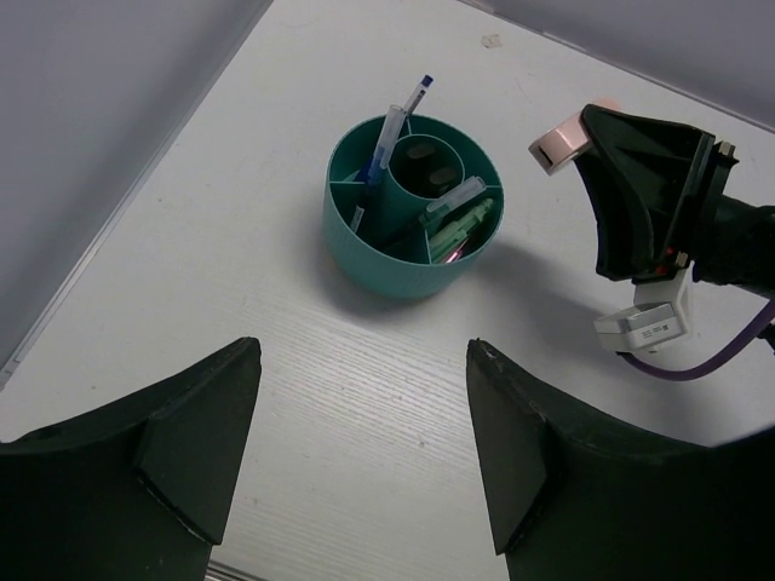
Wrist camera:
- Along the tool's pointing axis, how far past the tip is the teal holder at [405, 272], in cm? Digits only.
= 17
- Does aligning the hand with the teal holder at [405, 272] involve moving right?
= yes
